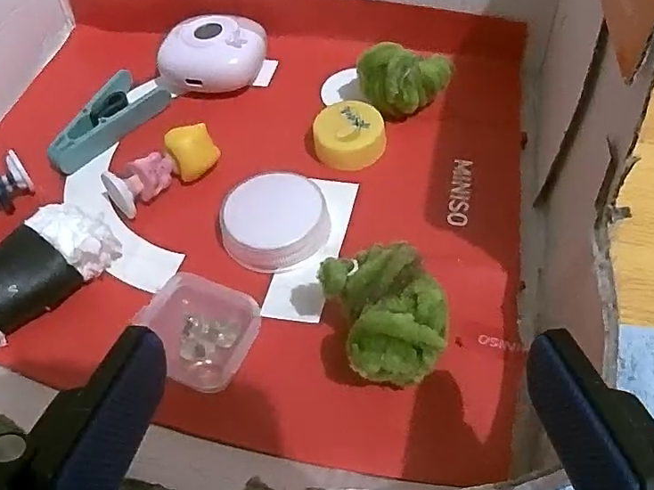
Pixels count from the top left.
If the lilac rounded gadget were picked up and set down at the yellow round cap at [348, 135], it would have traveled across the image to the right.
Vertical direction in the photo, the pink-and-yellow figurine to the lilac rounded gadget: up.
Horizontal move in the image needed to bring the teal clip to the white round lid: right.
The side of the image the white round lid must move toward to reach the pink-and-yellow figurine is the left.
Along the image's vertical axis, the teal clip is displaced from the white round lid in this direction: up.
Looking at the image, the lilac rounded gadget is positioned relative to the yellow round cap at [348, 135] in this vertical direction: up.
